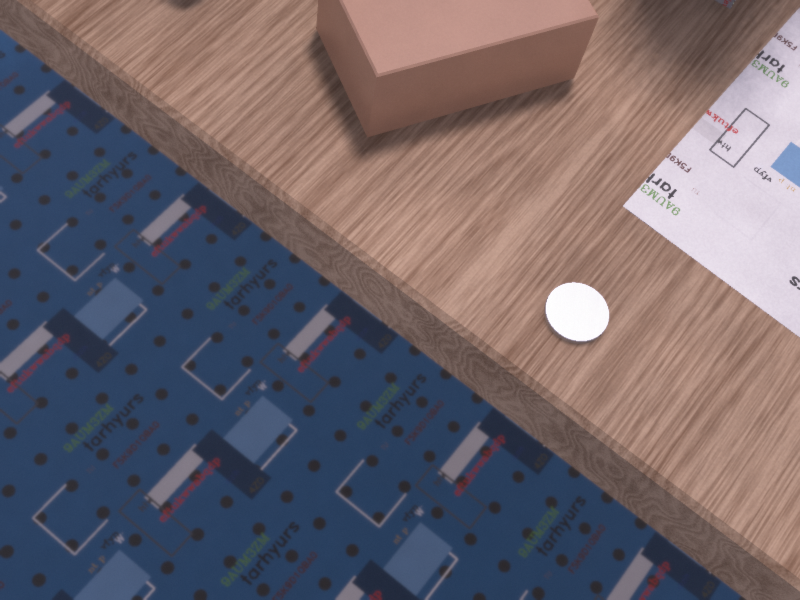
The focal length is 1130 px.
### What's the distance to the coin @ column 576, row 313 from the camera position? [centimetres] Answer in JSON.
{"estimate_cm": 32.2}

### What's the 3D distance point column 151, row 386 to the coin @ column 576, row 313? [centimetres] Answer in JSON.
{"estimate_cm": 86.4}

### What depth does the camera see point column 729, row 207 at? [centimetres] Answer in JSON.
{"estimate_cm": 34.6}

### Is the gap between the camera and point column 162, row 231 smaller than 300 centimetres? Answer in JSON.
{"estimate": true}

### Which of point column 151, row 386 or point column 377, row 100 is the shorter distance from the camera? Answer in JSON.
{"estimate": "point column 377, row 100"}

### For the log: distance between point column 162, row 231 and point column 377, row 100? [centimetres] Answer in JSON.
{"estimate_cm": 91.4}

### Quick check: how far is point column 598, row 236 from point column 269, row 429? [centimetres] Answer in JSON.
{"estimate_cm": 82.2}

